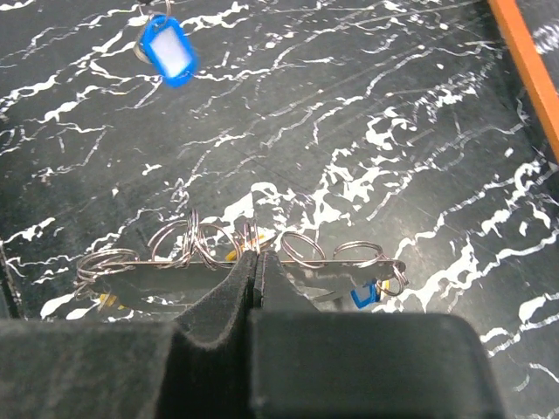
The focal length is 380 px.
the spot at pixel x=89, y=57 depth (from camera)	354 millimeters
the spot at pixel x=51, y=163 z-depth	320 millimeters
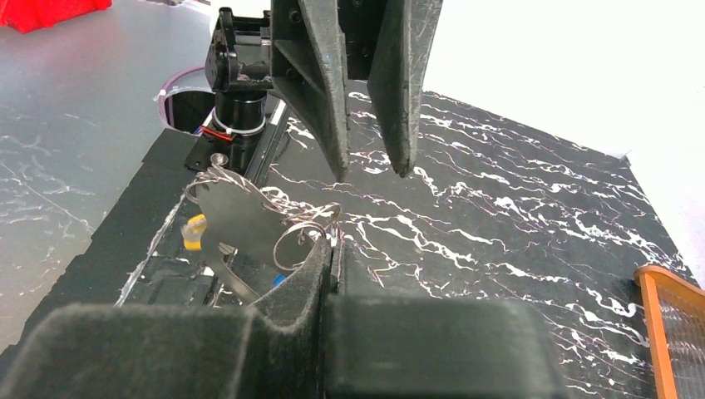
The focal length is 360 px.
the spot at pixel x=131, y=194 depth (from camera)	372 millimeters
the spot at pixel x=593, y=86 z-depth	707 millimeters
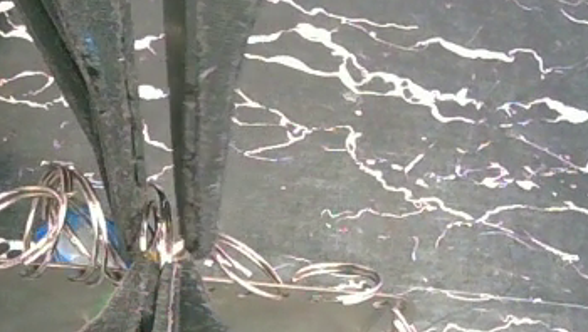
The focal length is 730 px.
the spot at pixel x=320, y=153 depth (from camera)	394 millimeters
the spot at pixel x=474, y=94 z-depth	449 millimeters
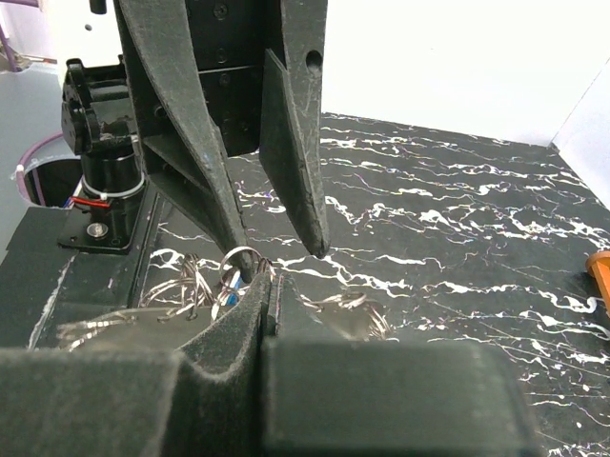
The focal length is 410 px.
the spot at pixel x=551, y=161 depth (from camera)	785 millimeters
the spot at pixel x=465, y=117 z-depth	806 millimeters
